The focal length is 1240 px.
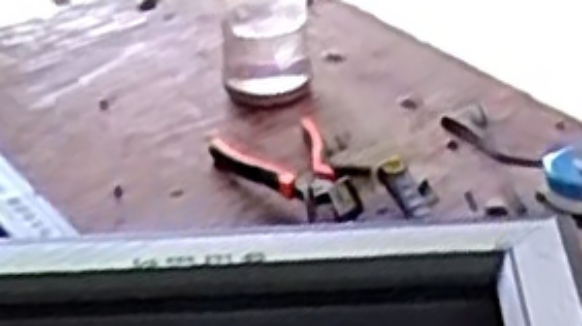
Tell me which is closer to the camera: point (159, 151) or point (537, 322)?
point (537, 322)

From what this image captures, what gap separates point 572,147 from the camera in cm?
97.9

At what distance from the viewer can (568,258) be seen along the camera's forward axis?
621 millimetres

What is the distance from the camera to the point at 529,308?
23.21 inches

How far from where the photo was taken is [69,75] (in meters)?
1.210

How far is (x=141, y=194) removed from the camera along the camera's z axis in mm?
1018

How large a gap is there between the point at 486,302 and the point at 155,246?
0.176 meters

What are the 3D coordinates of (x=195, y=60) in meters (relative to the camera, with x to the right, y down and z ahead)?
(-0.095, -0.101, 1.227)

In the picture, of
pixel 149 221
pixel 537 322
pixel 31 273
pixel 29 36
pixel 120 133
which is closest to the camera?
pixel 537 322

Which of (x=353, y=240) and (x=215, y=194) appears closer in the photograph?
(x=353, y=240)

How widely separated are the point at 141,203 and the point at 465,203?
0.261m

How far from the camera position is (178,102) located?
1.147m

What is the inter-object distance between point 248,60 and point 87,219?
0.238 metres

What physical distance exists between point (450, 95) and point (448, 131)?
2.84 inches

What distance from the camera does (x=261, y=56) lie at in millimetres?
1134

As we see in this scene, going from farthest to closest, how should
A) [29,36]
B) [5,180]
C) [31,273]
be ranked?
1. [29,36]
2. [5,180]
3. [31,273]

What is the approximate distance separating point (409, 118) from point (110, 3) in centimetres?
41.1

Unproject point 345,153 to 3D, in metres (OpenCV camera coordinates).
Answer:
(0.047, -0.008, 1.061)

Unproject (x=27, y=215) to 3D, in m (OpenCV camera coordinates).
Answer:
(-0.177, 0.035, 0.834)

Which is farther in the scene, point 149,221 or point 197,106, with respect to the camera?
point 197,106

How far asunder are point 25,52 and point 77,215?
319mm

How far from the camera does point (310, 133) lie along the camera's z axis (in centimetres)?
105.3

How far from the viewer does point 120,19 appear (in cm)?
129.7
